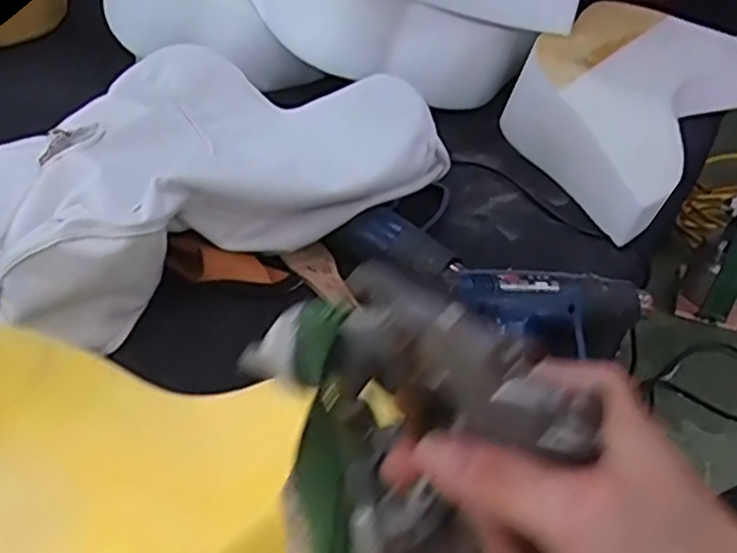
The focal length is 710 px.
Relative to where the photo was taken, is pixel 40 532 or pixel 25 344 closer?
pixel 40 532

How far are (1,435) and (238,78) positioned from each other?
0.725 meters

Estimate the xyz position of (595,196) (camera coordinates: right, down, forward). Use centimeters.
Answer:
(33.6, -11.9, 106.0)

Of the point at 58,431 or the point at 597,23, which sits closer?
the point at 58,431

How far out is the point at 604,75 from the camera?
1119 millimetres

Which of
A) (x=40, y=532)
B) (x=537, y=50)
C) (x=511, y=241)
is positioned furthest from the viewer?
(x=537, y=50)

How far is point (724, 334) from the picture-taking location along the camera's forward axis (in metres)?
1.310

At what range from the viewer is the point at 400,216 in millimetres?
904

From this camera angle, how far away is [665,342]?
1.364m

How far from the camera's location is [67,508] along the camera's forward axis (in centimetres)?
52.6

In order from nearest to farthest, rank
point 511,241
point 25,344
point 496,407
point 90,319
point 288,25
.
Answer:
point 496,407
point 25,344
point 90,319
point 511,241
point 288,25

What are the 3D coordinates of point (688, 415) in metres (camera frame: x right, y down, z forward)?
(0.517, 0.225, 1.162)

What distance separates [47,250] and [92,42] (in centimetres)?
83.7

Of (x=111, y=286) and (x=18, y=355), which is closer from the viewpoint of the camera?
(x=18, y=355)

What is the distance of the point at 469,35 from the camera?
122.3 cm

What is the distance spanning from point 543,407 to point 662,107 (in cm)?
98.4

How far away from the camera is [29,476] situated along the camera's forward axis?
20.76 inches

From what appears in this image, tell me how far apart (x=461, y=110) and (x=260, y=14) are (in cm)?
42.1

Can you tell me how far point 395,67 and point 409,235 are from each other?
55.0 centimetres

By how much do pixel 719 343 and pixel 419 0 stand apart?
2.597ft

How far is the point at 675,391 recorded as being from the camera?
1.182 metres

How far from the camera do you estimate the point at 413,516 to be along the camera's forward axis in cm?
32.7

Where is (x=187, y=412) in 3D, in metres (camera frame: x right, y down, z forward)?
(-0.150, 0.113, 0.587)
